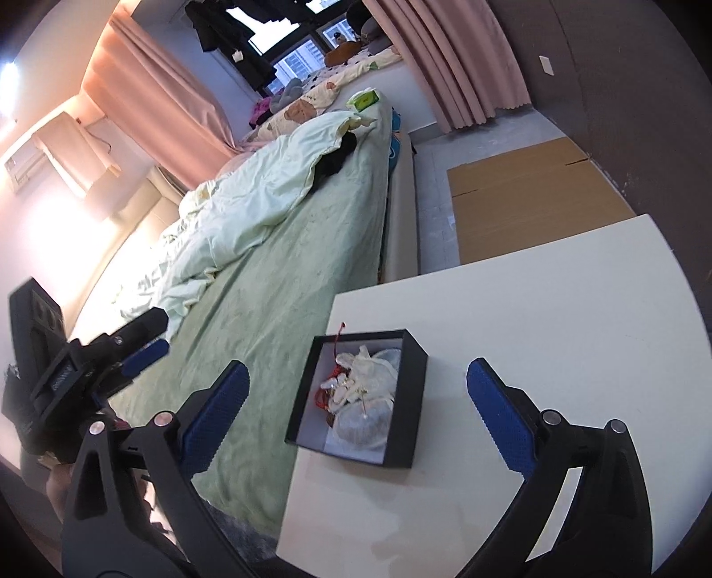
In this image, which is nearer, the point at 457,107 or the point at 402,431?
the point at 402,431

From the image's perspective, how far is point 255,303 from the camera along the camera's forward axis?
0.527m

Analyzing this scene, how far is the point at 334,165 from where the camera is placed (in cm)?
73.1

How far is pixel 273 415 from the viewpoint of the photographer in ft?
1.065

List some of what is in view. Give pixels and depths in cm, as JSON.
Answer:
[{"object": "box", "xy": [413, 400], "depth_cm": 21.9}]

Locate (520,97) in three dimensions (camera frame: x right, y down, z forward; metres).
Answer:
(0.947, -1.086, 1.092)

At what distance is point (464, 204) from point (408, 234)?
0.407 meters

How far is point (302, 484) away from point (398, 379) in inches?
7.04

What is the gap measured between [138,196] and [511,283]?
263.7 cm

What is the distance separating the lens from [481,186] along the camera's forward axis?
3.419ft

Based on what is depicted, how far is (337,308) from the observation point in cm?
38.3

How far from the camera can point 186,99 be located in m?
1.279

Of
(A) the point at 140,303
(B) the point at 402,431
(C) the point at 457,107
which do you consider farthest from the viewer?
(C) the point at 457,107

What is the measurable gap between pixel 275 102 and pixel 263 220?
1741 mm

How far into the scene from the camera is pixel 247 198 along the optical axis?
766 mm

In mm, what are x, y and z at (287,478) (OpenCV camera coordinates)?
(-82, 230, 256)

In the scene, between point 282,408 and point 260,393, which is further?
point 260,393

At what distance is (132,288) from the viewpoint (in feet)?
3.388
